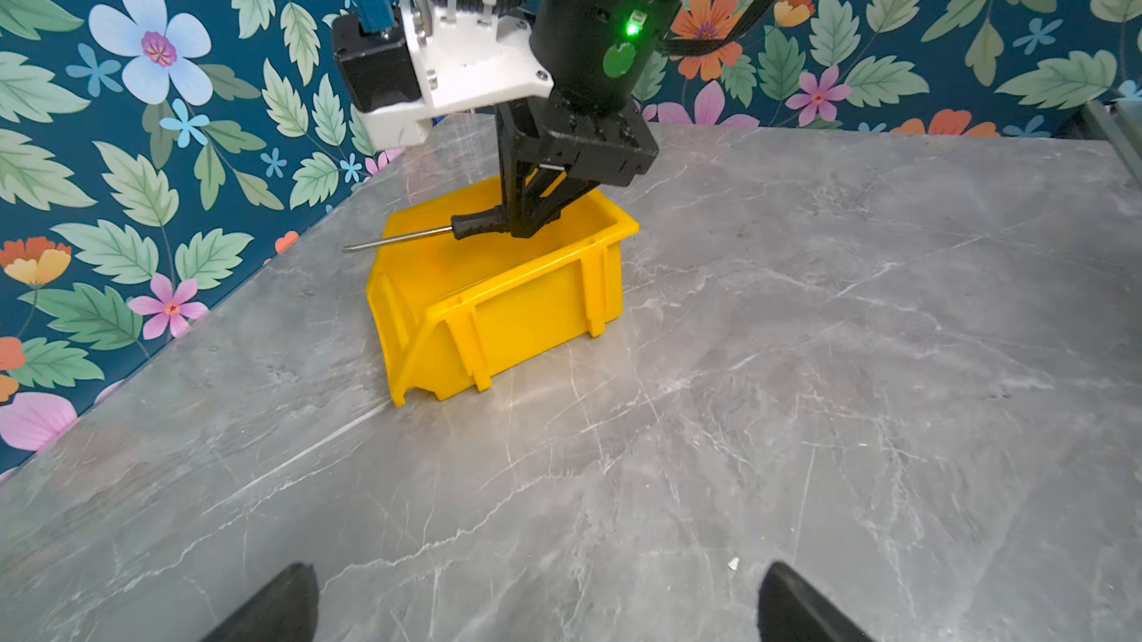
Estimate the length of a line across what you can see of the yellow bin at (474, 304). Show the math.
Actual size ≈ 17.4 cm
Edges: (378, 333), (620, 268)
Size in pixels = √((620 - 378)² + (333 - 268)²) = 251 px
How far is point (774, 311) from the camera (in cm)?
32.6
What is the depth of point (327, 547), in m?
0.258
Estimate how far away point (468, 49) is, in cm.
20.2
